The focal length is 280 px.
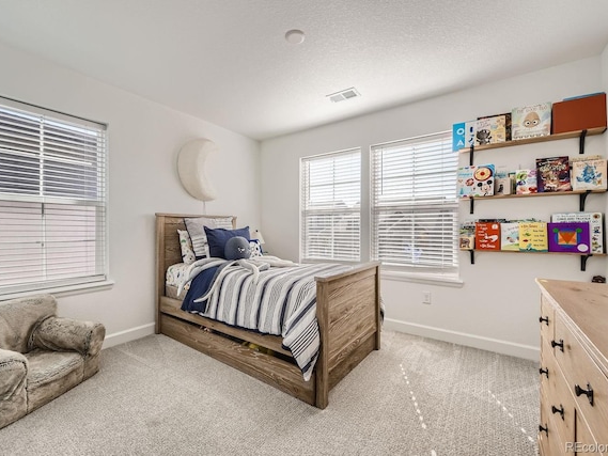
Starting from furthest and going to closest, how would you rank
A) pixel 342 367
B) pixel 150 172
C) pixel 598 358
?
pixel 150 172 > pixel 342 367 > pixel 598 358

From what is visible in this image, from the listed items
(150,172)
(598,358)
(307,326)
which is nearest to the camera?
(598,358)

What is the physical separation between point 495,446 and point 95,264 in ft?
10.6

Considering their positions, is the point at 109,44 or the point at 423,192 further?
the point at 423,192

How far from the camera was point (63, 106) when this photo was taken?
2336 mm

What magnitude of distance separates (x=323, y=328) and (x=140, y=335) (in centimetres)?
212

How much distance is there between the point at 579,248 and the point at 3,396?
3906 millimetres

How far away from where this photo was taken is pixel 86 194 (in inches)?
99.6

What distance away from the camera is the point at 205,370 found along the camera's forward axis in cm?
221

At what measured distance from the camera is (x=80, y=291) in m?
2.42

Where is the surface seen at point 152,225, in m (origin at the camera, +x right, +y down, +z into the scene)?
(-1.64, -0.02, 2.97)

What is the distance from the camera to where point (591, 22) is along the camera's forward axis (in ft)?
6.31

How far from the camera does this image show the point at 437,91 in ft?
9.19

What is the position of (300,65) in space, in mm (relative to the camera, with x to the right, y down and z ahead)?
(-33, -1328, 2317)

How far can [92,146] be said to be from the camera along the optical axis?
8.44 feet

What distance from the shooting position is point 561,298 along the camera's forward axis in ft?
3.50

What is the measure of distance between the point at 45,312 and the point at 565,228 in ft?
13.4

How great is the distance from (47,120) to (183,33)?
145 cm

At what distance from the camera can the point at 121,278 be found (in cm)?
272

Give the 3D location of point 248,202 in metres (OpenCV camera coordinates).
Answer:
(-0.83, -0.38, 4.15)

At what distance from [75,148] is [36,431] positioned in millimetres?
2160

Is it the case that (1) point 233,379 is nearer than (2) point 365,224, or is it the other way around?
(1) point 233,379

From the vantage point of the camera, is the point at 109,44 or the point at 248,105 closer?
the point at 109,44
